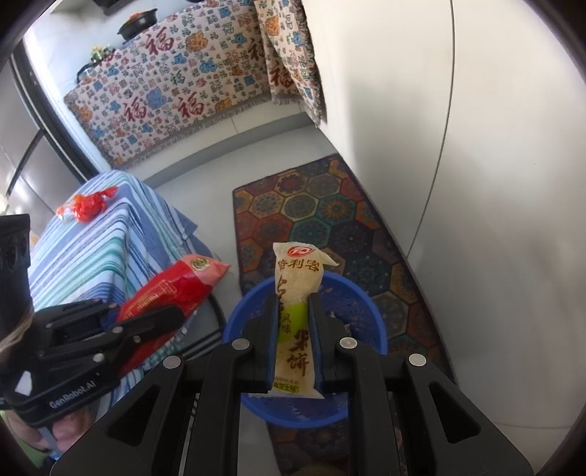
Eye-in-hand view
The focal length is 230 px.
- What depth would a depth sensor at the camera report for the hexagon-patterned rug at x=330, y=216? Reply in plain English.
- It's 0.720 meters away.
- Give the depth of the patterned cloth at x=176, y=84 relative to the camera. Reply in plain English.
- Roughly 0.689 meters.
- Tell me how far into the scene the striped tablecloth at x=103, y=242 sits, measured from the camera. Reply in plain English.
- 0.222 meters or so.
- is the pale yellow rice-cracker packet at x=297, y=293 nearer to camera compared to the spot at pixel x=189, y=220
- Yes
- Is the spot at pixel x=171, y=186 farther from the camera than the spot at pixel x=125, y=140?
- Yes
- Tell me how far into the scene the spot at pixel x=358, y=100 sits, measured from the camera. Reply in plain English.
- About 0.416 meters from the camera.
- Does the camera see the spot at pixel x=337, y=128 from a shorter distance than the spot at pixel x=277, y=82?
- Yes
